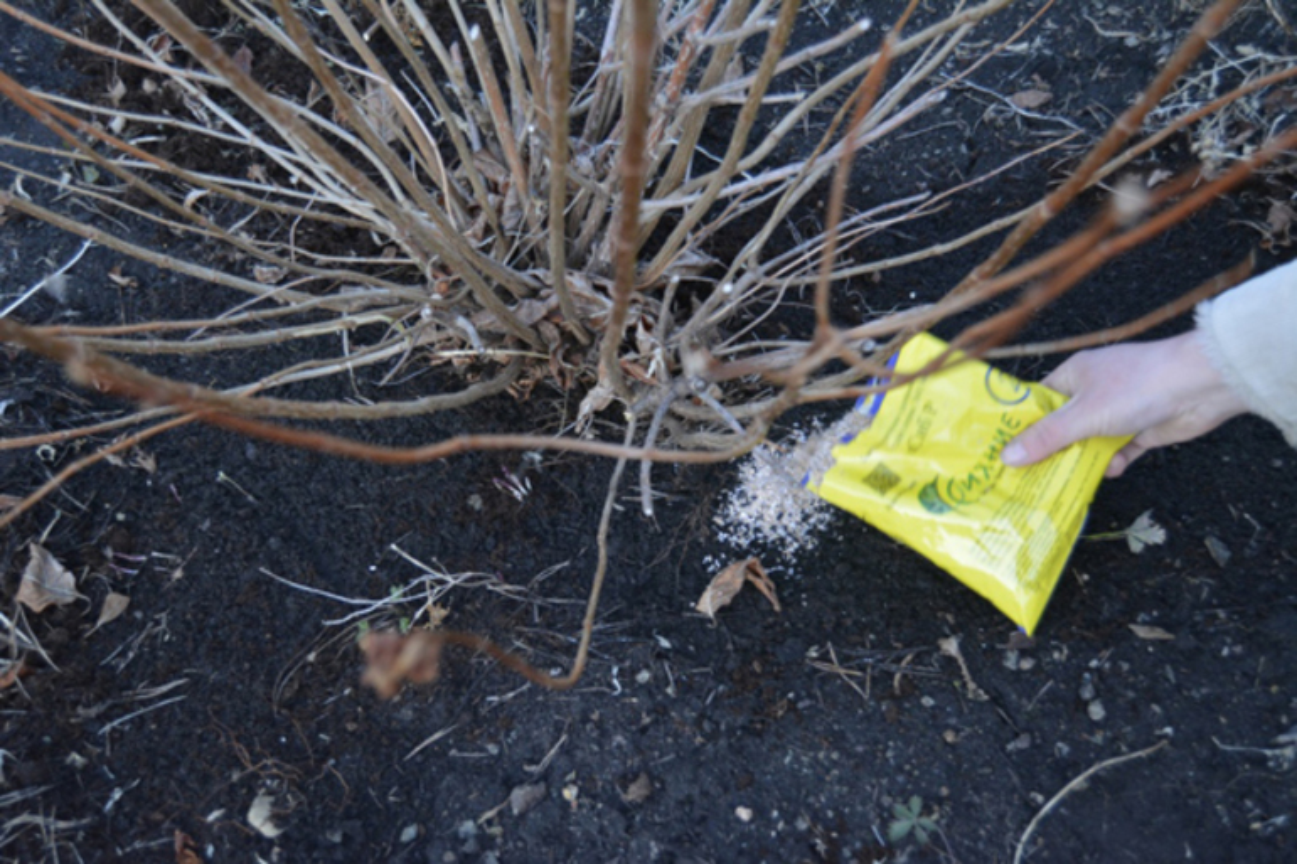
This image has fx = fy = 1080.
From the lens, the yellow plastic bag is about 67 centimeters away.
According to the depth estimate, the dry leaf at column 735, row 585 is 74 centimeters from the camera.
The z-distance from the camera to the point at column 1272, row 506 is 73 centimeters.
